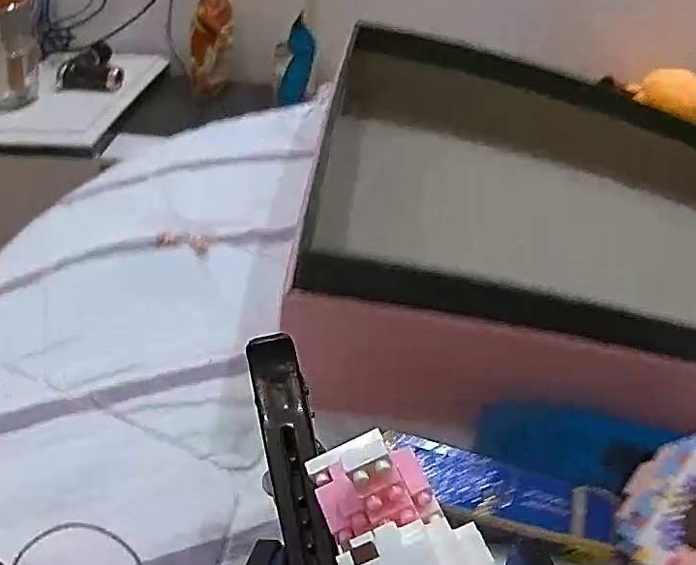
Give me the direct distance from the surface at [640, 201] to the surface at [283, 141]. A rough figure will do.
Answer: around 22 centimetres
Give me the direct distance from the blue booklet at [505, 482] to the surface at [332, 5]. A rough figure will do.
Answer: around 110 centimetres
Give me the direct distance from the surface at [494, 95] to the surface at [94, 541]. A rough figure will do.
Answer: around 32 centimetres
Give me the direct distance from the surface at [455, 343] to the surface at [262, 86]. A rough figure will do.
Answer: around 109 centimetres
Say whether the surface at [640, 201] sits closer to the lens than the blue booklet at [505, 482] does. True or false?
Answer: false
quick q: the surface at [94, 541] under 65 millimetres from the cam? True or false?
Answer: false
